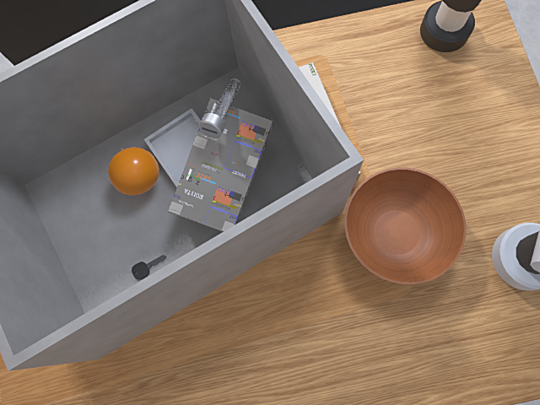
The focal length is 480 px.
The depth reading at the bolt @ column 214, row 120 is five hundred ninety millimetres.
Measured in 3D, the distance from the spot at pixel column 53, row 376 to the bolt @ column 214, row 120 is four hundred eighteen millimetres.
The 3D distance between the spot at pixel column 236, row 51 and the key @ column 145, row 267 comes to three hundred forty-seven millimetres.
